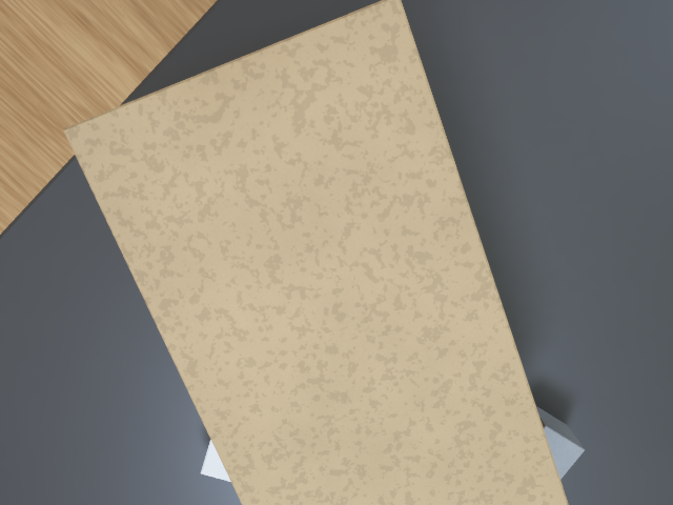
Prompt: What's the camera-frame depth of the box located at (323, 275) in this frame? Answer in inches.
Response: 8.9in

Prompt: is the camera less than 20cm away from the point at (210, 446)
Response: no

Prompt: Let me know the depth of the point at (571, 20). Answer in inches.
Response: 11.0in

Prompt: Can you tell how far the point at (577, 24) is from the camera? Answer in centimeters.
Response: 28.1cm

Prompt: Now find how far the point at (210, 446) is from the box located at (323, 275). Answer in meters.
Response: 0.132m

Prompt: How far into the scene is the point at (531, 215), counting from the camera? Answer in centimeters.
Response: 30.2cm

